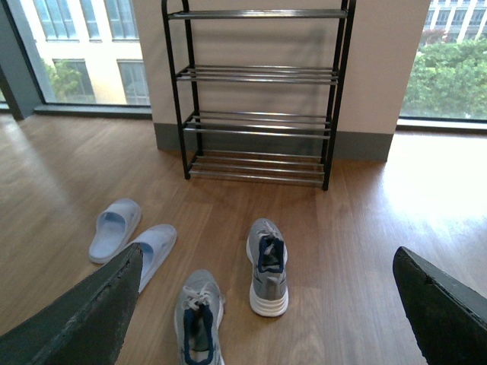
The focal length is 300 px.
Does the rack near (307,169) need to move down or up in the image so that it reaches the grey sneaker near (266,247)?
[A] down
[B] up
A
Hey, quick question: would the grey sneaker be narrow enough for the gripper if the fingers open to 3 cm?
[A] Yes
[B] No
B
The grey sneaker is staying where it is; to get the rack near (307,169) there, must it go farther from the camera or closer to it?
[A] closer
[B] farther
A
